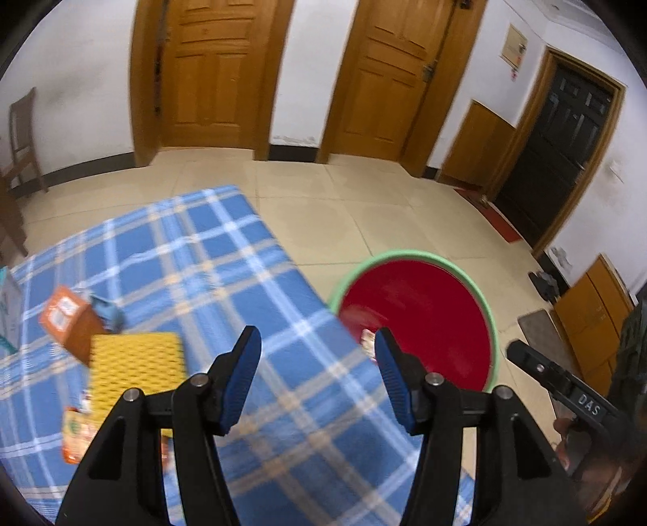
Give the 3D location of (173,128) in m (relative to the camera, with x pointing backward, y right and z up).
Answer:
(-1.435, -1.124, 1.057)

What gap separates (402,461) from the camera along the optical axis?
0.470 ft

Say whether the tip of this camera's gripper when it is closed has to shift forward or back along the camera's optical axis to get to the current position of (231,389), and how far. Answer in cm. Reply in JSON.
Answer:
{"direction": "back", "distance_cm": 5.7}

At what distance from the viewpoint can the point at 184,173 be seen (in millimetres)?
1330

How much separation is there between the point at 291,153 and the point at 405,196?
2.837 feet

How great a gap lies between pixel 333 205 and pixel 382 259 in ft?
3.62

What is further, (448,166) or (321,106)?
(448,166)

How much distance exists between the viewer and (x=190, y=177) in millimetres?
1311

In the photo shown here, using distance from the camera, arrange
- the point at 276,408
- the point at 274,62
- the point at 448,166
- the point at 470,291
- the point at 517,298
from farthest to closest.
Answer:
1. the point at 448,166
2. the point at 517,298
3. the point at 274,62
4. the point at 470,291
5. the point at 276,408

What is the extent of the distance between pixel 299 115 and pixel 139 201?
1.12 metres

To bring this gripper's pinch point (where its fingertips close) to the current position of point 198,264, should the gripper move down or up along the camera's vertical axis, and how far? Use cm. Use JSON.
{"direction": "up", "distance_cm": 3.8}

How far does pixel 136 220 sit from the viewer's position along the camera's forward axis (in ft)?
0.83

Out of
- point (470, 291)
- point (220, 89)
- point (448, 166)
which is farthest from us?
point (448, 166)

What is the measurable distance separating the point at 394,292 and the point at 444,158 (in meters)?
2.08

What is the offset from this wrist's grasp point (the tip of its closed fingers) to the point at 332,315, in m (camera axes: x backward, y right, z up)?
(-0.096, 0.011, -0.009)

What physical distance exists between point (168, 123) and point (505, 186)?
10.579 ft

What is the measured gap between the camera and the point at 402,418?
0.230 feet

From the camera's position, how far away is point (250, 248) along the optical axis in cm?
26.3

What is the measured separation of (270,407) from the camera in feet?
0.52

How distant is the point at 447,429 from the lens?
0.05m

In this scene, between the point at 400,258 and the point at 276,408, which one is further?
the point at 400,258

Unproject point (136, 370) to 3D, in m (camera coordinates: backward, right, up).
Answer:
(-0.125, -0.126, -0.070)

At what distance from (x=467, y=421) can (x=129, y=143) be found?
1.98m

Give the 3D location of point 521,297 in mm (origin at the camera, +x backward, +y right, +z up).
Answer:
(-1225, 1312, -193)

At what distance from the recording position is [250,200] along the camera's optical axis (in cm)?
126.2

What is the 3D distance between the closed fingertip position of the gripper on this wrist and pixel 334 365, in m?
0.08

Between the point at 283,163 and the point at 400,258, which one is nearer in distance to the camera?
the point at 400,258
